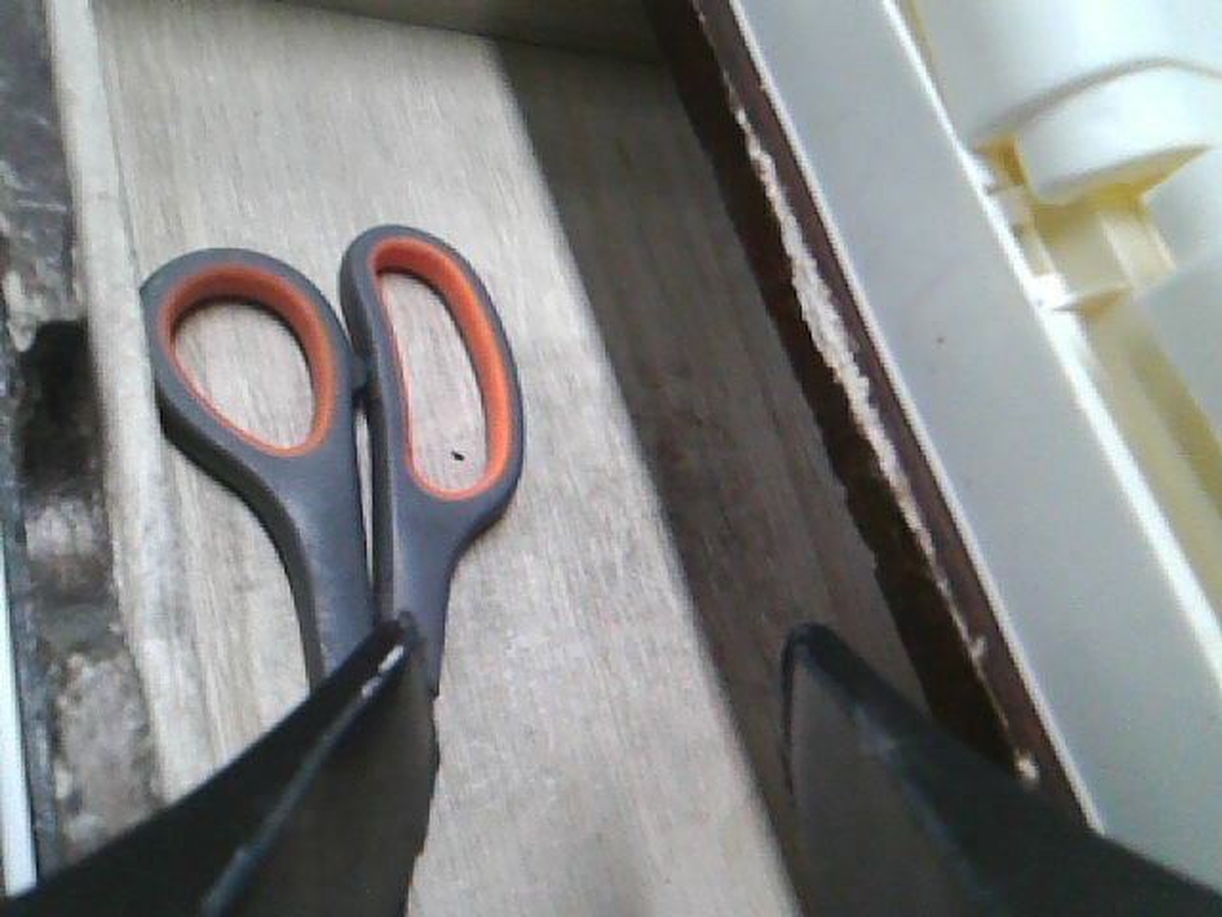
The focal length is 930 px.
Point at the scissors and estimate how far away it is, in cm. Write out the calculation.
Position in the image: (302, 488)
Opposite edges: (224, 485), (523, 442)
Size in pixels = √((523 − 224)² + (485 − 442)²) = 302 px
Real size ≈ 6.2 cm
Depth = focal length × real size / size in pixels = 930 × 6.2 / 302 = 19.1 cm
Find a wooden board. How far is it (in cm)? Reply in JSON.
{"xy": [676, 526], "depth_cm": 23.1}
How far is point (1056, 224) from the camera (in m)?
0.145
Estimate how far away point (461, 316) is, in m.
0.220
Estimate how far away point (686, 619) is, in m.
0.221
